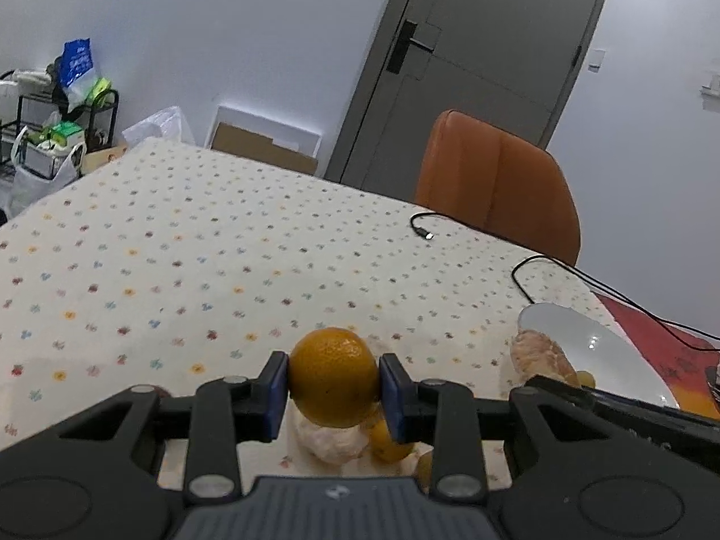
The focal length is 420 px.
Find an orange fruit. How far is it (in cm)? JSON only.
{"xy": [333, 371], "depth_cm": 13.1}
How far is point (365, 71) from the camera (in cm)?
155.9
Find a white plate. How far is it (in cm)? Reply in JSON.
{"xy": [619, 369], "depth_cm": 35.3}
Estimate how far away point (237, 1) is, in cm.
141.5
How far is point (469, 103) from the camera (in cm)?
161.3
